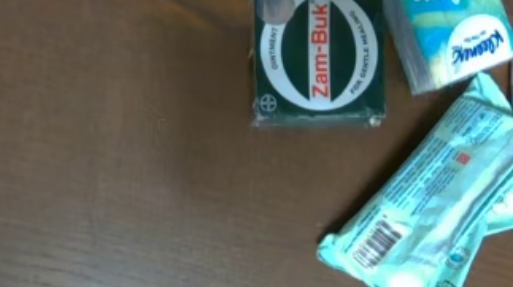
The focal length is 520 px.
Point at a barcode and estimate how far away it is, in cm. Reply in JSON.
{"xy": [386, 237], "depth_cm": 24.4}
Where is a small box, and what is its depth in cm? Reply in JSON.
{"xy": [320, 22], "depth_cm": 23.8}
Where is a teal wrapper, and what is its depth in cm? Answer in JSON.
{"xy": [485, 179], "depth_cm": 24.1}
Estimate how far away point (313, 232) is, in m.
0.266
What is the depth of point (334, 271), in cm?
26.8
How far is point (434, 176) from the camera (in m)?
0.247
